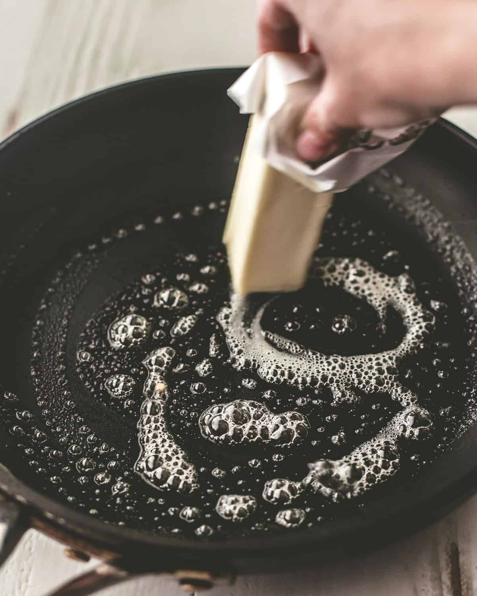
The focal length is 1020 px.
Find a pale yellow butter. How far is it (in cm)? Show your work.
Location: (270, 226)
Edge pixels: (256, 115), (274, 290)
Size in pixels = sqrt((274 - 256)^2 + (290 - 115)^2) = 176 px
Physical size: about 8.1 cm
Depth = focal length * physical size / size in pixels = 1020 * 8.1 / 176 = 46.9 cm
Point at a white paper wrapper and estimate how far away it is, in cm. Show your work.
Location: (287, 111)
Edge pixels: (240, 77), (376, 168)
Size in pixels = sqrt((376 - 240)^2 + (168 - 77)^2) = 164 px
Physical size: about 6.7 cm
Depth = focal length * physical size / size in pixels = 1020 * 6.7 / 164 = 41.7 cm
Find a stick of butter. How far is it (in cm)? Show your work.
Location: (286, 178)
Edge pixels: (264, 289), (317, 55)
Size in pixels = sqrt((317 - 264)^2 + (289 - 55)^2) = 240 px
Physical size: about 10.3 cm
Depth = focal length * physical size / size in pixels = 1020 * 10.3 / 240 = 43.8 cm
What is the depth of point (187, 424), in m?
0.446
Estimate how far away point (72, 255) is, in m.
0.508
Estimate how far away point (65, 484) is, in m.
0.430
